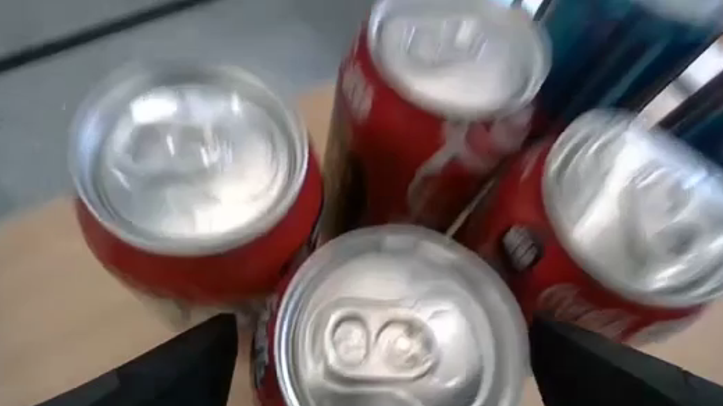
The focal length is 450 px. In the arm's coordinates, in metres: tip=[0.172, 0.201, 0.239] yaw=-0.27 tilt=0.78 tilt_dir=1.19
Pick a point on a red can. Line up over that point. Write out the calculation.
Red can: pixel (391, 352)
Going straight down, the gripper lands at: (378, 331)
Offset right in the image ~ -0.001 m
Offset up in the image ~ -0.009 m
Image right, in the arm's axes = (cos(yaw), sin(yaw)) = (cos(-0.27), sin(-0.27)) = (0.964, -0.267)
Image up, in the arm's axes = (-sin(yaw), cos(yaw)) = (0.267, 0.964)
Move = offset right * image right + offset up * image up = -0.001 * (0.964, -0.267) + (-0.009) * (0.267, 0.964) = (-0.003, -0.008) m
New position = tip + move = (0.172, 0.201) + (-0.003, -0.008) = (0.169, 0.193) m
Distance to move = sqrt((-0.003)**2 + (-0.008)**2) = 0.009 m
Already lined up (within 0.02 m)? 0.009 < 0.02, so yes
